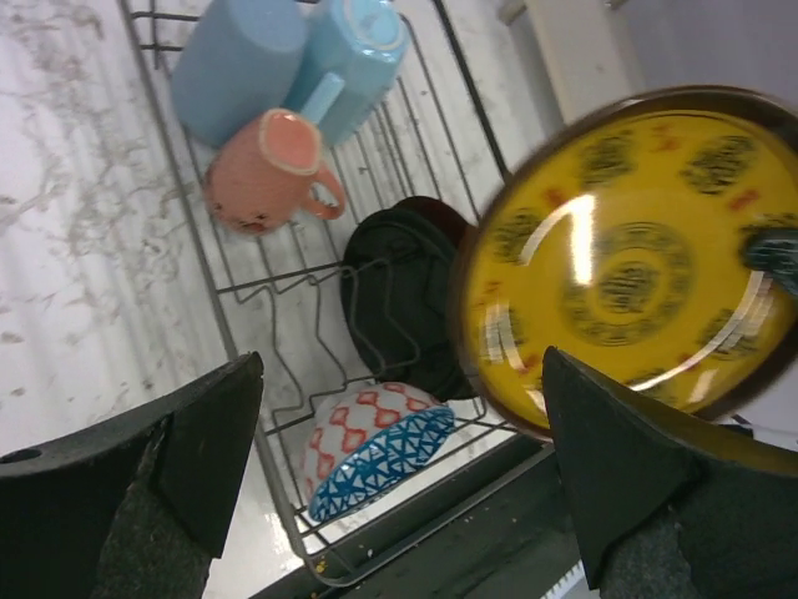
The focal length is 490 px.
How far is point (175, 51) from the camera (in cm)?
39.4
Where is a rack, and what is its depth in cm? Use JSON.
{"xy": [272, 283], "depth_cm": 39.3}
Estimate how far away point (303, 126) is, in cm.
31.3
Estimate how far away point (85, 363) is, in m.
0.316
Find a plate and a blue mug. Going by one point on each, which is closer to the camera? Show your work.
Plate: at (602, 256), depth ≈ 19.0 cm
Blue mug: at (240, 63), depth ≈ 29.8 cm
Depths: 19.0 < 29.8
Answer: plate
